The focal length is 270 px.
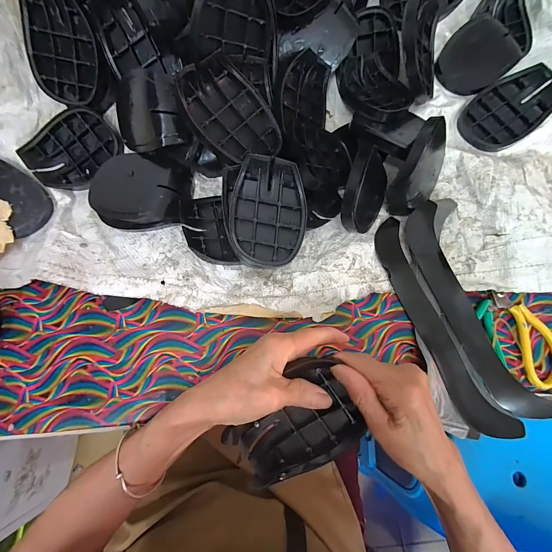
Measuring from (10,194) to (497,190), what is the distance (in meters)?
0.642

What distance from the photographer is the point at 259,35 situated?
1.042ft

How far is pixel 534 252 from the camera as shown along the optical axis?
33.3 cm

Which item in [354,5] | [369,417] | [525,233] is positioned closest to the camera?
[369,417]

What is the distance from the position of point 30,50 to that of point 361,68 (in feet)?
1.466

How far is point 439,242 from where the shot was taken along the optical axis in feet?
1.218

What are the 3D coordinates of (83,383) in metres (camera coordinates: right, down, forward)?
(-0.230, 0.128, 0.322)

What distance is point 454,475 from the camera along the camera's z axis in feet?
0.747

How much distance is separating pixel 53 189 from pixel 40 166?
0.112 ft

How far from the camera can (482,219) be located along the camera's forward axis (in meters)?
0.364

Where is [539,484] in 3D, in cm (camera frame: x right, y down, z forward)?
(50.7, 40.2, 51.8)

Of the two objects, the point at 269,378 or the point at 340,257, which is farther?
the point at 340,257

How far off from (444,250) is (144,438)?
0.410 metres

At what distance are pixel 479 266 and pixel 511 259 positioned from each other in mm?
35

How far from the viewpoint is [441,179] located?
0.392m

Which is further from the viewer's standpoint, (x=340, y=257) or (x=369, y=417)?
(x=340, y=257)

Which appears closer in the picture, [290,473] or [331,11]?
[290,473]

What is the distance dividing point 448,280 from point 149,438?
37.3 cm

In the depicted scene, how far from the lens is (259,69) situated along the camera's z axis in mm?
331

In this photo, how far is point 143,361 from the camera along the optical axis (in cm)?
32.9

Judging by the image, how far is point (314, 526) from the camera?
1.137ft

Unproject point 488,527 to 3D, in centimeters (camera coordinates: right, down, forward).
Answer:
(18.4, 21.8, 23.4)

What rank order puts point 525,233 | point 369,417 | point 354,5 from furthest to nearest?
point 354,5 → point 525,233 → point 369,417
